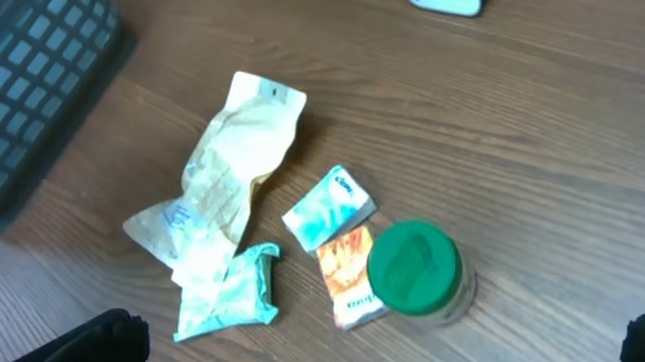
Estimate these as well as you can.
- If we keep only the pixel columns to the right of the crinkled teal foil packet @ [223, 304]'s center, is the green-lidded jar's center kept?
[A] no
[B] yes
- B
- Which side of the crinkled teal foil packet @ [223, 304] would I tap, right or left as seen in the image, to move it closer to the green-lidded jar?
[A] right
[B] left
- B
